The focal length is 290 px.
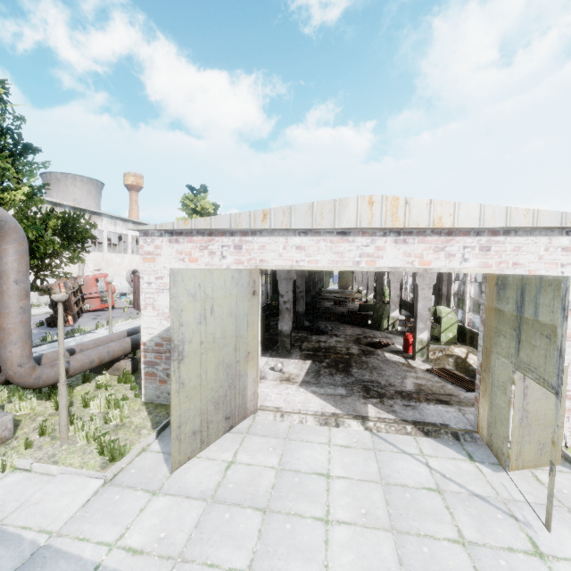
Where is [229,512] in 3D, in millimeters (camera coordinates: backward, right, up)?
(-4676, -913, -3719)

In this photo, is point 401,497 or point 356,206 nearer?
point 401,497

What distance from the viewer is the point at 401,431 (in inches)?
278

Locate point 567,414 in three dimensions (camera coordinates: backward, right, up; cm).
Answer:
(-657, 650, -297)

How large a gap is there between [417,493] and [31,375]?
895cm

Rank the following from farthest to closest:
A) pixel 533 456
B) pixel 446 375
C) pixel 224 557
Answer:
1. pixel 446 375
2. pixel 533 456
3. pixel 224 557

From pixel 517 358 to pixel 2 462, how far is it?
9869mm

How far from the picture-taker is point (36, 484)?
5184mm

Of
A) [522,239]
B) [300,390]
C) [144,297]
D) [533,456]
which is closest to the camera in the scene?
[533,456]

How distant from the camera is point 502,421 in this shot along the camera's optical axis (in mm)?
5738

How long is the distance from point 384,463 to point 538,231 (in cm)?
615

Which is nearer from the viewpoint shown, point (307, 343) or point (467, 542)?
point (467, 542)

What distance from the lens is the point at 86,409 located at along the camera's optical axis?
789 centimetres

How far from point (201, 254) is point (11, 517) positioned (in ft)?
19.6

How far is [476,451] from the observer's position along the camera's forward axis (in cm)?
636

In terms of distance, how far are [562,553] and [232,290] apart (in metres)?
6.89

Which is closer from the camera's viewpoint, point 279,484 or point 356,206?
point 279,484

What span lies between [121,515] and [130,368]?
21.8ft

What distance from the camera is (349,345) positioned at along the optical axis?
1459 centimetres

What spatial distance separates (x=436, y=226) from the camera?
21.6 ft

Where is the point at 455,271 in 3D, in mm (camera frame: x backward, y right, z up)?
(-6785, 4039, 329)

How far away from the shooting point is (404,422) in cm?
734

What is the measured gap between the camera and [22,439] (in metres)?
6.52
